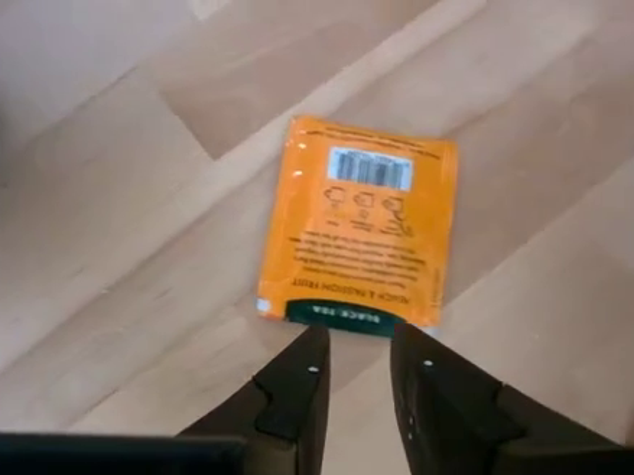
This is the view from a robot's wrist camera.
Question: What depth does the camera see the orange tea sachet at? Answer in m. Return JSON.
Answer: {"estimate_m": 0.17}

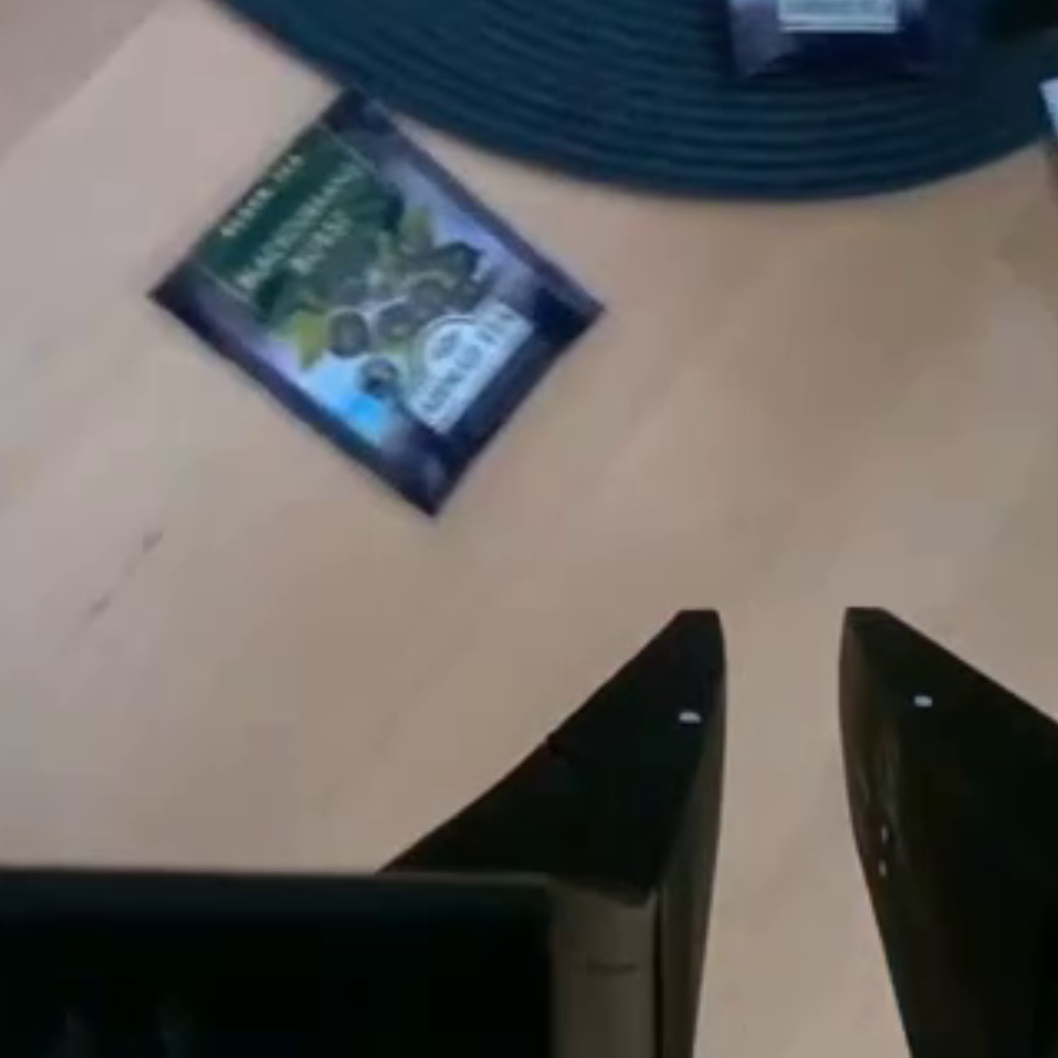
Question: What depth does the camera see the dark blue sachet at? Answer in m. Return JSON.
Answer: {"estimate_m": 0.24}

